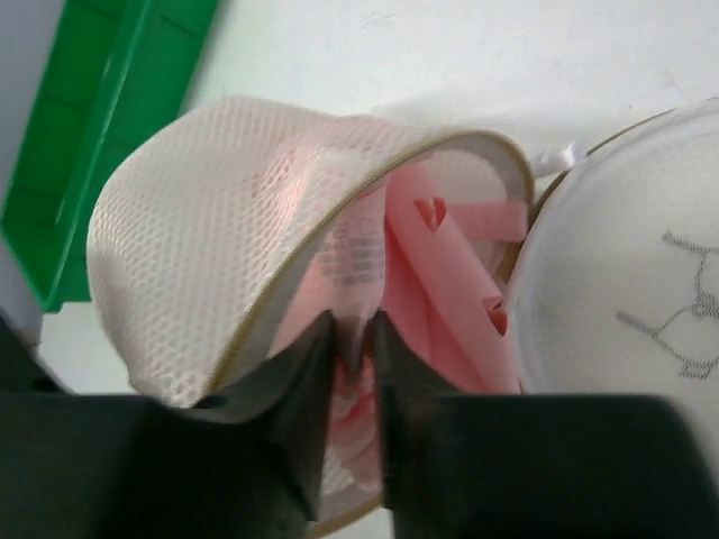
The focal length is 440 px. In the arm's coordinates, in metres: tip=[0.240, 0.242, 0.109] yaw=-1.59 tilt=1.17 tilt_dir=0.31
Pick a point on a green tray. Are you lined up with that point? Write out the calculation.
Green tray: at (140, 49)
Where the gripper would land if lowered vertically: (481, 331)
Gap right in the image ≈ -0.278 m
Gap up in the image ≈ 0.252 m
Image right, in the arm's axes = (cos(yaw), sin(yaw)) = (cos(-1.59), sin(-1.59)) = (-0.019, -1.000)
Image up, in the arm's axes = (-sin(yaw), cos(yaw)) = (1.000, -0.019)
Move = gap right * image right + gap up * image up = -0.278 * (-0.019, -1.000) + 0.252 * (1.000, -0.019) = (0.257, 0.273) m
Target = tip + move = (0.240, 0.242) + (0.257, 0.273) = (0.497, 0.515) m
Distance to move = sqrt(0.257^2 + 0.273^2) = 0.375 m
Lined up (within 0.02 m)? 0.375 >= 0.02, so no
